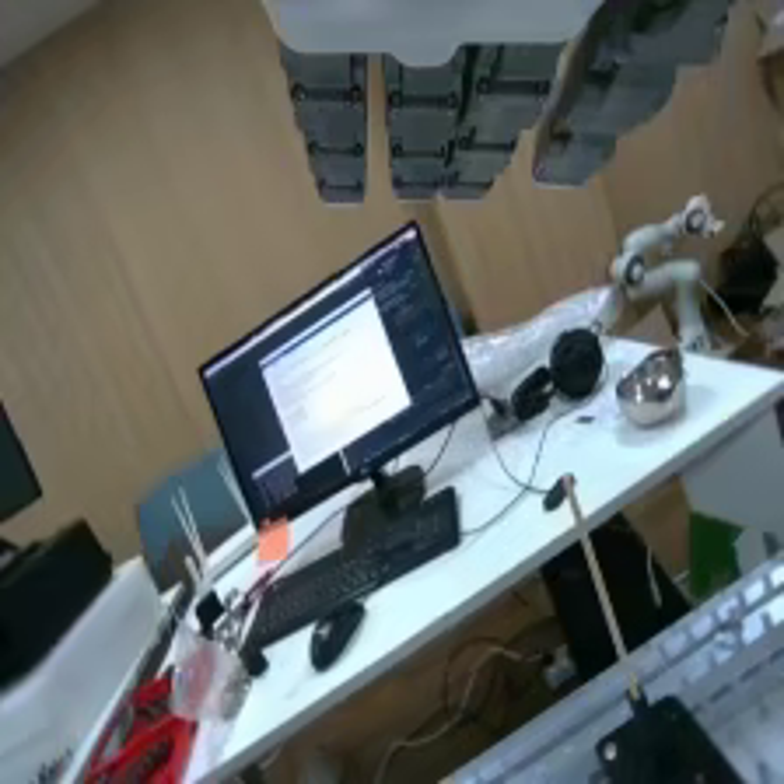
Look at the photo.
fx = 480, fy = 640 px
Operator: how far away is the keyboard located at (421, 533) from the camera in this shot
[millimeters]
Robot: ~882 mm
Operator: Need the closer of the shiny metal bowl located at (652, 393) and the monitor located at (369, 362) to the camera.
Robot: the shiny metal bowl
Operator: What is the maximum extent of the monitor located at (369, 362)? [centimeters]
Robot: ~54.3 cm
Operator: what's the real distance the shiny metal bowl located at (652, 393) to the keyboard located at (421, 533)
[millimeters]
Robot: ~433 mm
